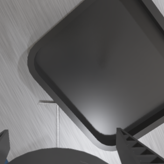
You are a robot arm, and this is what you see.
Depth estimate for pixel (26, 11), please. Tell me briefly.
Depth: 19.1 centimeters.
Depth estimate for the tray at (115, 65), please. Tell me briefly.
Depth: 20.7 centimeters.
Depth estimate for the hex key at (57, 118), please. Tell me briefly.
Depth: 22.5 centimeters.
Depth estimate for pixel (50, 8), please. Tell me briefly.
Depth: 19.1 centimeters.
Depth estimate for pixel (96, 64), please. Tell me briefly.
Depth: 20.6 centimeters.
